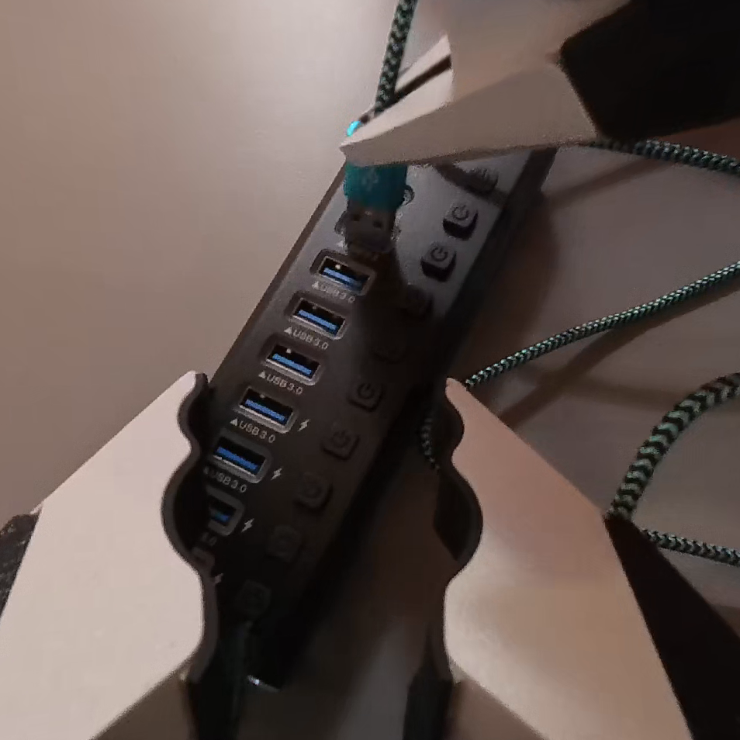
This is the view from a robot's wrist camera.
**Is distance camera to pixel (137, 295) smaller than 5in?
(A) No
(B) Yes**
(A) No

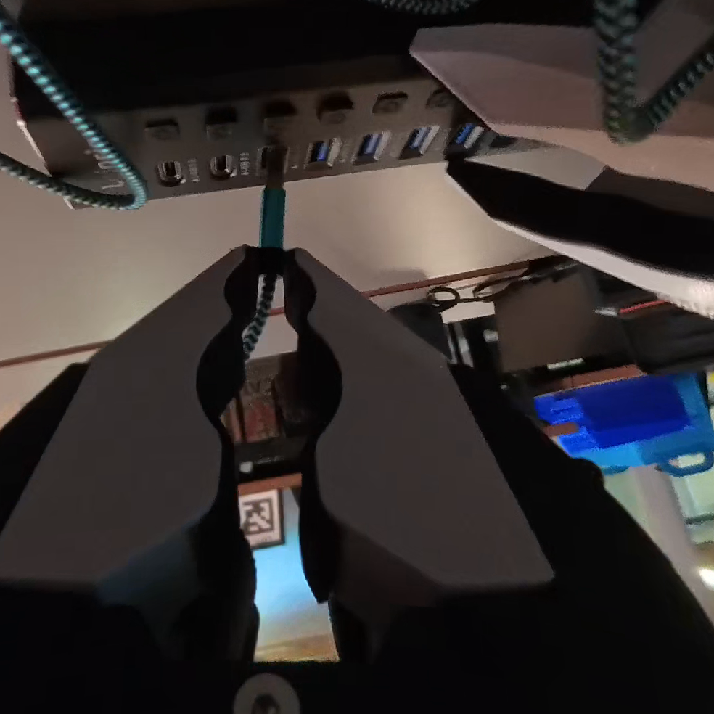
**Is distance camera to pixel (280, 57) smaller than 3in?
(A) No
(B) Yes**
(A) No

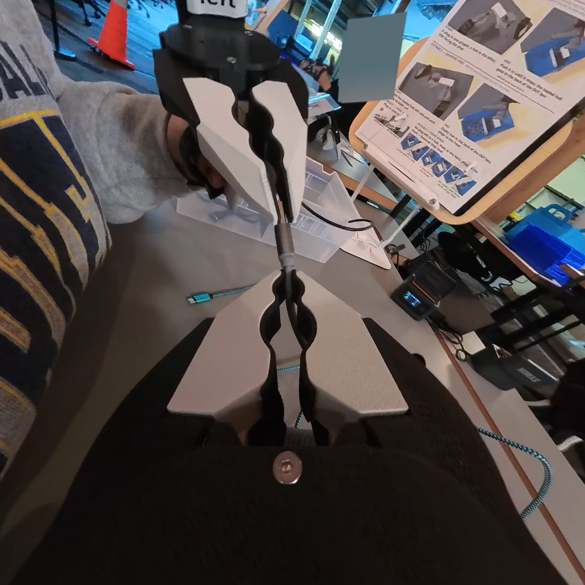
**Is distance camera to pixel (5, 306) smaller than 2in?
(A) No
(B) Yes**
(A) No

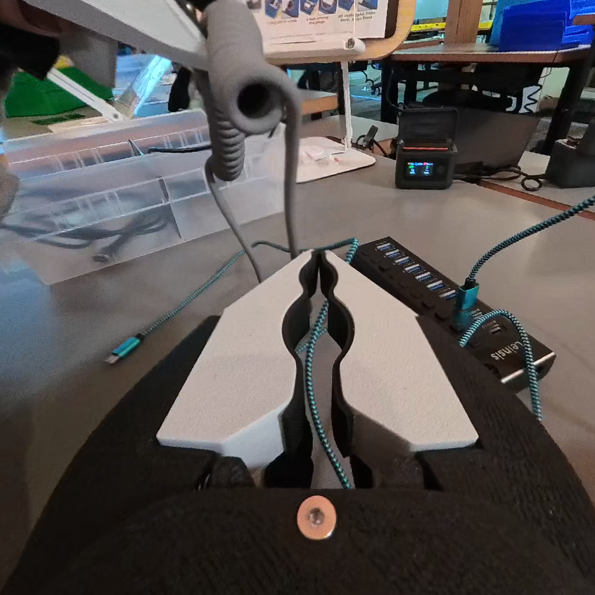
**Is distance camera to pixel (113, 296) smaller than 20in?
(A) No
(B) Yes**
(B) Yes

